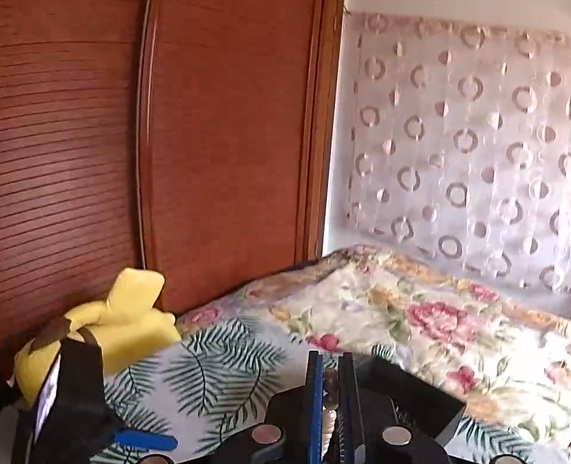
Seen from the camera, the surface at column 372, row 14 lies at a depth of 2.04 m.
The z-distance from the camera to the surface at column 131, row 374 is 0.44 m.
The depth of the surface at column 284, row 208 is 1.42 m.
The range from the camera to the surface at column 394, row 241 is 2.27 m.
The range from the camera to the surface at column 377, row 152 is 2.24 m.
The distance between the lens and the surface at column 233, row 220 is 1.23 m.
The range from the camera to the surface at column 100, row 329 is 0.67 m.
